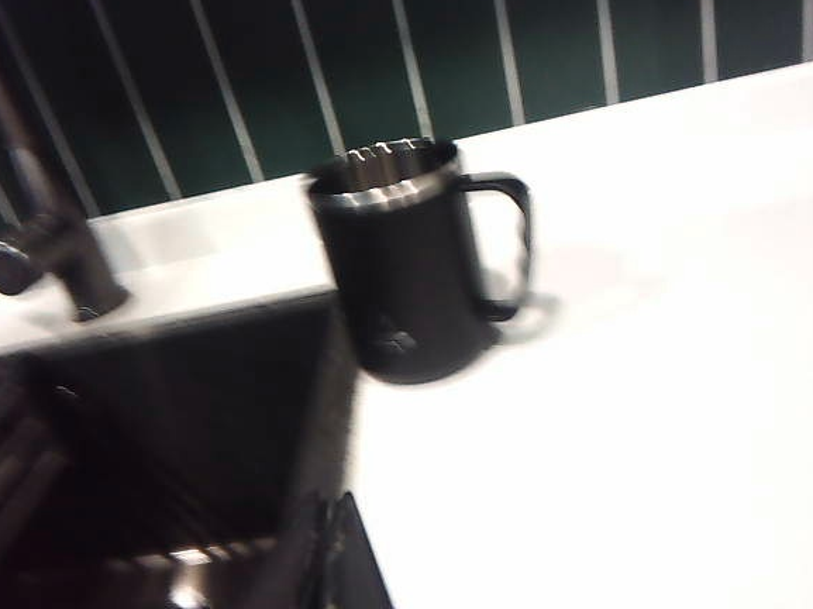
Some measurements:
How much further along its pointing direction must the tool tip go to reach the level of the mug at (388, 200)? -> 20.9 centimetres along the approach axis.
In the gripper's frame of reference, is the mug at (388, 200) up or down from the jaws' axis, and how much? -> You'd move 4.7 centimetres down.
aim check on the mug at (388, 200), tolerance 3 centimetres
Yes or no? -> no
